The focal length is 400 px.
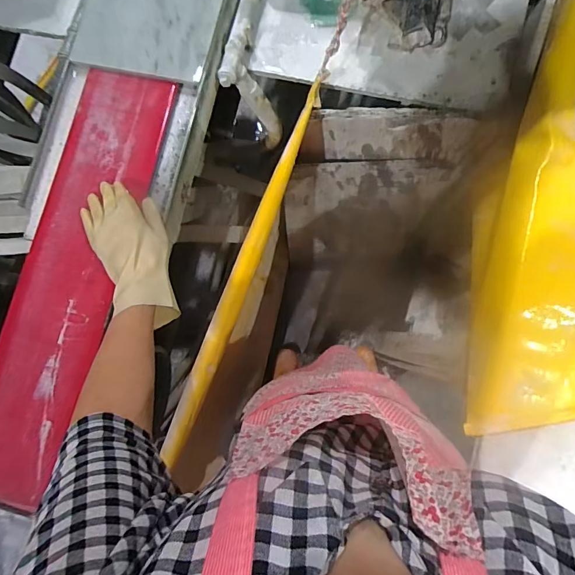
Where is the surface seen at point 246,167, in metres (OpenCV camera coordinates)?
(-0.143, -0.411, 1.346)

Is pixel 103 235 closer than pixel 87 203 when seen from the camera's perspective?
Yes

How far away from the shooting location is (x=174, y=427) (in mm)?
576

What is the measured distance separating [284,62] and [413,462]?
1.968ft

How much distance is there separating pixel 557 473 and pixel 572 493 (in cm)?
2.3

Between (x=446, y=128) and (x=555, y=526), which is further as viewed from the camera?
(x=446, y=128)

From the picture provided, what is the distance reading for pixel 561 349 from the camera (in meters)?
0.496

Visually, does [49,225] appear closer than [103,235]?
No

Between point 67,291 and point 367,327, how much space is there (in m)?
0.938

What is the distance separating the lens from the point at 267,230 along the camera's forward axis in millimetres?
577

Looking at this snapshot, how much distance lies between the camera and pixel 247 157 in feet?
4.333

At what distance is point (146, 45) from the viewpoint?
0.563 m

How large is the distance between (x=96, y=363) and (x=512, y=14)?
0.767 metres

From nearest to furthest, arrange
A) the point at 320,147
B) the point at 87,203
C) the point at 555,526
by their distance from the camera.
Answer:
the point at 555,526 → the point at 87,203 → the point at 320,147

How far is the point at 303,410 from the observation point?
29.2 cm

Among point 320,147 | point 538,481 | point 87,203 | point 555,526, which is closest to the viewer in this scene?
point 555,526

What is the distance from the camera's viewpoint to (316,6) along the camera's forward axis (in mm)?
629

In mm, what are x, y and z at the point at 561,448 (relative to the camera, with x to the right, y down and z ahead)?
(315, 185, 487)

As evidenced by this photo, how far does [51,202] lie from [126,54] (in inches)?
9.57

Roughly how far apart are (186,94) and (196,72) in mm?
34

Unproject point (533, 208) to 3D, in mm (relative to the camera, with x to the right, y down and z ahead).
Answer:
(312, -102, 526)

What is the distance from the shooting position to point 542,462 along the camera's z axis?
484mm

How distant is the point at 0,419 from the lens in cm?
50.3
